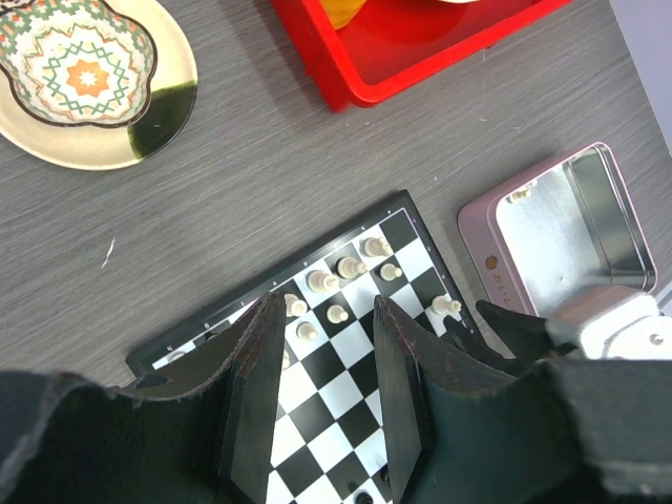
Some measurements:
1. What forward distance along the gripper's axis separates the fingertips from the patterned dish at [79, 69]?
8.6 in
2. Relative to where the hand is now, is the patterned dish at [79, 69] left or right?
left
